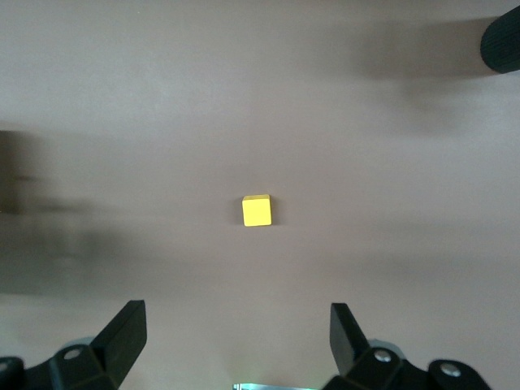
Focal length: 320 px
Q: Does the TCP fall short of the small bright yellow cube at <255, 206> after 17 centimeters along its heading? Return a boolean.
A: True
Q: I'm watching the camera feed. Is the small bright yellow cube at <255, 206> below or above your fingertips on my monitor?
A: Above
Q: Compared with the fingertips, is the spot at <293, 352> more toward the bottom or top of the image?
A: Bottom
